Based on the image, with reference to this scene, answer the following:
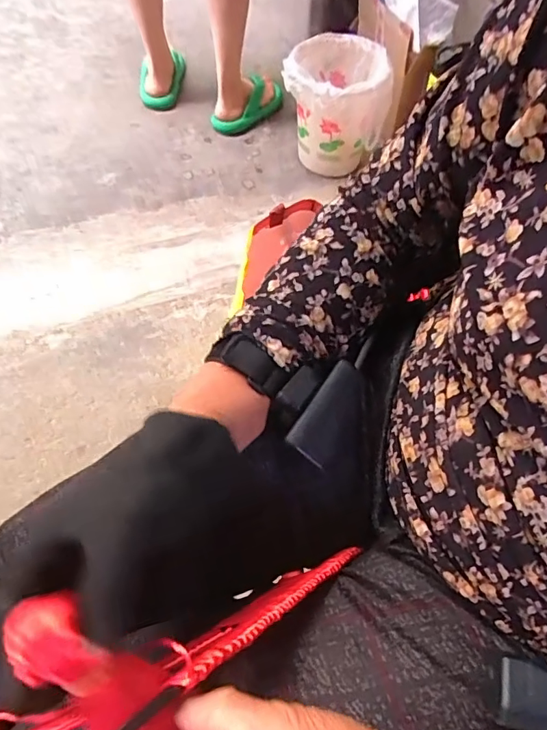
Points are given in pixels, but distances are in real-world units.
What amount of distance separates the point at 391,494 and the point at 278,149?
122.1cm

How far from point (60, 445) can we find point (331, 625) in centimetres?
70.7

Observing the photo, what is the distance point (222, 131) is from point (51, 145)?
42.2cm

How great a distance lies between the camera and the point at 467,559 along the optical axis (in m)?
0.26

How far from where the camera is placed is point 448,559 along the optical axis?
272 mm

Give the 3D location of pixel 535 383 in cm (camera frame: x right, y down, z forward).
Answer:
(11.5, 0.9, 20.3)

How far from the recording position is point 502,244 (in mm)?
227

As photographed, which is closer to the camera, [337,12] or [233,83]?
[233,83]

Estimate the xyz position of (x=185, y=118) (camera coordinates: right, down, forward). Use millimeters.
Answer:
(-220, -627, 1390)

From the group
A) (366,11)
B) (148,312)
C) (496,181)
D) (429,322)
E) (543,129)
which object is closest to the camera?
(543,129)

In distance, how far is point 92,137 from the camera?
4.434 feet

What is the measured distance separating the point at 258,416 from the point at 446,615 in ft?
0.56

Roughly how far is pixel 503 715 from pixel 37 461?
0.83 m

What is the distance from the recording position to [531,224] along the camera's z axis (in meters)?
0.21

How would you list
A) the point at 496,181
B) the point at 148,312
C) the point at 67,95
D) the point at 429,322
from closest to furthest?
the point at 496,181 → the point at 429,322 → the point at 148,312 → the point at 67,95

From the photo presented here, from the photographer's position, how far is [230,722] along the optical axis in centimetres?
19.2

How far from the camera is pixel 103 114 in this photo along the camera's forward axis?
138.8 centimetres

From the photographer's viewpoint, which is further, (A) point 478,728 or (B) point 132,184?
(B) point 132,184

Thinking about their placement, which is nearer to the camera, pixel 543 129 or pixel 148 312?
pixel 543 129

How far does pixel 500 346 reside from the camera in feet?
0.70

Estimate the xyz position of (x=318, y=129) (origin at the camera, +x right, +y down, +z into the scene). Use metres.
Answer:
(0.110, -0.517, 1.169)

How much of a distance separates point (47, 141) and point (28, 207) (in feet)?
0.72

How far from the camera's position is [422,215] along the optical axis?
0.31 meters
